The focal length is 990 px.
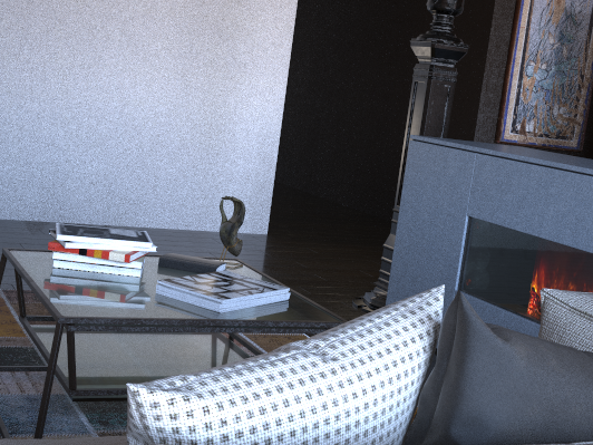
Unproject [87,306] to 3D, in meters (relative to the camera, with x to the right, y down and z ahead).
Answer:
(-0.50, 0.20, 2.36)

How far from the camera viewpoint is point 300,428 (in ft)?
3.39

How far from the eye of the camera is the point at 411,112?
15.1 feet

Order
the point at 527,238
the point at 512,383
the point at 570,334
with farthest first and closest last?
the point at 527,238
the point at 570,334
the point at 512,383

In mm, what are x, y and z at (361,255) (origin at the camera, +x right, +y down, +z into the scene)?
(400, 205, 6117)

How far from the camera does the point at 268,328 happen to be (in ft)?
8.13

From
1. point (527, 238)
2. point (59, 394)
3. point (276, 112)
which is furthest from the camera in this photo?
point (276, 112)

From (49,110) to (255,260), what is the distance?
4.92 ft

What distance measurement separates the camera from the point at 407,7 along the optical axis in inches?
311

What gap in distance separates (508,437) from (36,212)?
4956 millimetres

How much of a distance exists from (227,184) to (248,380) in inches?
208

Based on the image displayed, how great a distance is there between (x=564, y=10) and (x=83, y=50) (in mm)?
3485

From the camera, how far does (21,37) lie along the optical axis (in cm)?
555

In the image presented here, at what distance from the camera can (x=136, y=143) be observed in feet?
19.5

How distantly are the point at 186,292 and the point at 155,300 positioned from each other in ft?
0.28

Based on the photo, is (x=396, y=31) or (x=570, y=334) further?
(x=396, y=31)

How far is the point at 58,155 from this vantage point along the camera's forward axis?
5.76 m

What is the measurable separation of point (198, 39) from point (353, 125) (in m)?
2.79

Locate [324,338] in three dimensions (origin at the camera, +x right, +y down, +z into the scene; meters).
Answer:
(0.03, 0.13, 1.14)

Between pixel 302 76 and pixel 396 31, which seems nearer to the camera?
pixel 396 31

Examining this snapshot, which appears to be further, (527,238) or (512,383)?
(527,238)

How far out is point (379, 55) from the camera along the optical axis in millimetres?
8237

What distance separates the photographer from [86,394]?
2.32 m
